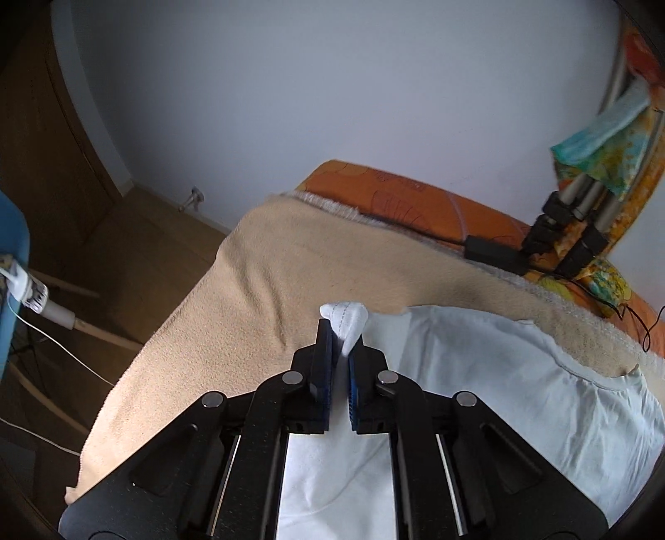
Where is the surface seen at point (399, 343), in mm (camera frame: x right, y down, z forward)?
(41, 50, 155)

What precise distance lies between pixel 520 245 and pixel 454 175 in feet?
0.34

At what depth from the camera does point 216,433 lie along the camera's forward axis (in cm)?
5.3

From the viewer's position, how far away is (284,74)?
24.6 cm

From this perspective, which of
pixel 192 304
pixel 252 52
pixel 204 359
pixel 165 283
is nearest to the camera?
pixel 204 359

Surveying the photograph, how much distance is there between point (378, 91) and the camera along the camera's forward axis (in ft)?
0.71

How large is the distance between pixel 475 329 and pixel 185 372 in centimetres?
21.3

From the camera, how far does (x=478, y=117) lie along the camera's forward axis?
18.3 cm

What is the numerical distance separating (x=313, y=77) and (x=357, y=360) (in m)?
0.29

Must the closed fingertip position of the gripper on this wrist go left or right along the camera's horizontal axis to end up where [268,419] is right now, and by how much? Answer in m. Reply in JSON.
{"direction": "left", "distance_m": 0.019}

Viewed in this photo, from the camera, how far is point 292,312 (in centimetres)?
18.5

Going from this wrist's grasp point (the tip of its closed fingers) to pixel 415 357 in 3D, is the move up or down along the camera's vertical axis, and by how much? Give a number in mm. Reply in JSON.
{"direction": "down", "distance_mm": 23}

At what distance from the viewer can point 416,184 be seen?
0.28 metres

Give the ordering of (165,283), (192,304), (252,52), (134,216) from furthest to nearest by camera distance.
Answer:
1. (134,216)
2. (165,283)
3. (252,52)
4. (192,304)

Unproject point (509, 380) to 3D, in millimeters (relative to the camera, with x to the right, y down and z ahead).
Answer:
(121, 80, 135)

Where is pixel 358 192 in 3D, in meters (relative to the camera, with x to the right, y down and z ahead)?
(0.026, -0.080, 0.280)

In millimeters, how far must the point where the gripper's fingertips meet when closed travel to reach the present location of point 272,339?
64

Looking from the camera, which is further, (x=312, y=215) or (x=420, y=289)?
(x=312, y=215)

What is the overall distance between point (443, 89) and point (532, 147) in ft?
0.33

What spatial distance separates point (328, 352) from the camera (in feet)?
0.31

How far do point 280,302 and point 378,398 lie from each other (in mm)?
129

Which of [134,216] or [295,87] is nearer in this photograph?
[295,87]

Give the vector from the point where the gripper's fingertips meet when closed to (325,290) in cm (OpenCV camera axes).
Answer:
(-0.8, -1.7, 6.4)

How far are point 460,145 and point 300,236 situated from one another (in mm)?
182

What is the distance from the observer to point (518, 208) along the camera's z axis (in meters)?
0.22

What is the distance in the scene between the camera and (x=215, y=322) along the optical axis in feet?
0.60

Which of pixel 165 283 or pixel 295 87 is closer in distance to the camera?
pixel 295 87
